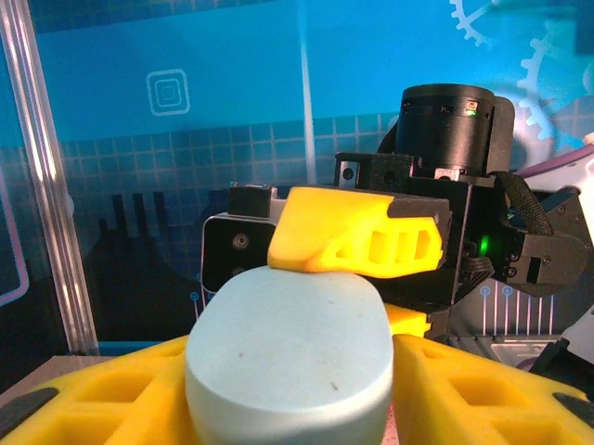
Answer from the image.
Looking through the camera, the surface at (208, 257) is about 18.9 centimeters away.
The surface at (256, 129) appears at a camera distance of 62.7 centimeters.
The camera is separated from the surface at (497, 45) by 55.2 centimeters.
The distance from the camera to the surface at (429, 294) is 15.0 centimeters.
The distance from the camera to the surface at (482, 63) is 55.9 centimeters.
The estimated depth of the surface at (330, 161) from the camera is 62.0 centimeters.
